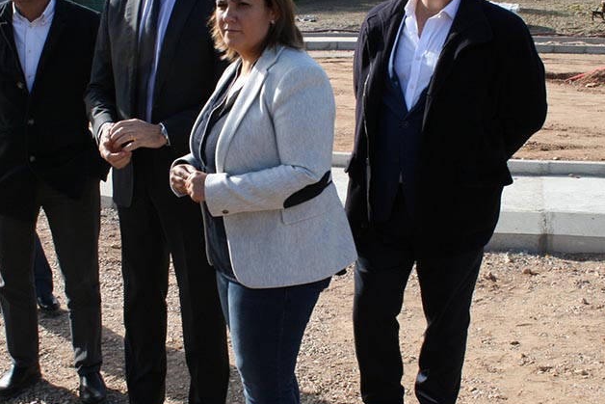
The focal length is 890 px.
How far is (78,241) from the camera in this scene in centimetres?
426

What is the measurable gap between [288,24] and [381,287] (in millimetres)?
1275

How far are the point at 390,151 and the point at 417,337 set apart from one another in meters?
1.71

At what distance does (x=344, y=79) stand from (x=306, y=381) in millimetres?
13705

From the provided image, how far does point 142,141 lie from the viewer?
11.3 feet

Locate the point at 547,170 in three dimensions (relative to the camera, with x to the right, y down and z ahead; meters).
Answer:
(2.35, -0.31, 8.63)

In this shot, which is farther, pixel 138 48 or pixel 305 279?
pixel 138 48

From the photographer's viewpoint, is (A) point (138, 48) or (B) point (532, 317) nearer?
(A) point (138, 48)

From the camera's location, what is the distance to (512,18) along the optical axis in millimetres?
3607

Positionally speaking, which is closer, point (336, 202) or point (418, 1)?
point (336, 202)

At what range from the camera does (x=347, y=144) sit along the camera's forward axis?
10721 millimetres

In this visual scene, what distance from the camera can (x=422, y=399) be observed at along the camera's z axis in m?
3.75

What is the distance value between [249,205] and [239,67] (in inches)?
23.7

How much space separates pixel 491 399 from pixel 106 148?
2.19 metres

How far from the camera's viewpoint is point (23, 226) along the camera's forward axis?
4.28m

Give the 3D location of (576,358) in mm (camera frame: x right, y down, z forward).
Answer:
(1436, 817, 4757)

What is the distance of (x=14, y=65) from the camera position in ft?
13.5

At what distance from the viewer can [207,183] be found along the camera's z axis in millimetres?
2846

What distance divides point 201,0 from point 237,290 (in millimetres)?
1356

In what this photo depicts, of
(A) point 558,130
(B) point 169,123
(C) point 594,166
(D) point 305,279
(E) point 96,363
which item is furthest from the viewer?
(A) point 558,130

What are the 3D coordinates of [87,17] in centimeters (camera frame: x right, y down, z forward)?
(-105, -90, 425)

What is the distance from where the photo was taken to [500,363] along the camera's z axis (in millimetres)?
4699

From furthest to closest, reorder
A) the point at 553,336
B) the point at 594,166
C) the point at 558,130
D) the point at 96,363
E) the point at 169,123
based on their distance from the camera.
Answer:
the point at 558,130
the point at 594,166
the point at 553,336
the point at 96,363
the point at 169,123
